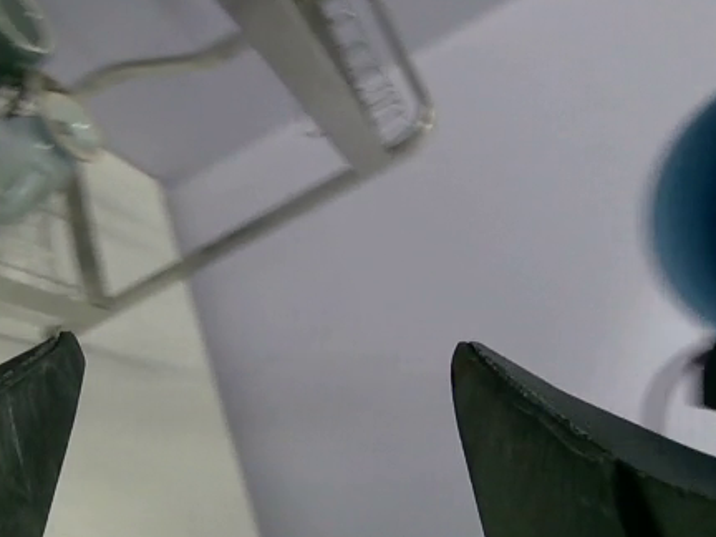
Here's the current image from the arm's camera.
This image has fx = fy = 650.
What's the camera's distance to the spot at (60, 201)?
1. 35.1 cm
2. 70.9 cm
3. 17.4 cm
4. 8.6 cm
2
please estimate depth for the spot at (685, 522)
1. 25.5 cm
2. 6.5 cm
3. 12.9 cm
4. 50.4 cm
2
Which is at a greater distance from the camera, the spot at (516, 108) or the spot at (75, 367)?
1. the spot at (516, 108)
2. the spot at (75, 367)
1
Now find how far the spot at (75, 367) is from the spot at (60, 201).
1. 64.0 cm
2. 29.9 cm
1
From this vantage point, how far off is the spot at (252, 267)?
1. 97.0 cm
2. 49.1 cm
1
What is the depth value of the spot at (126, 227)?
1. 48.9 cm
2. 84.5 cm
2
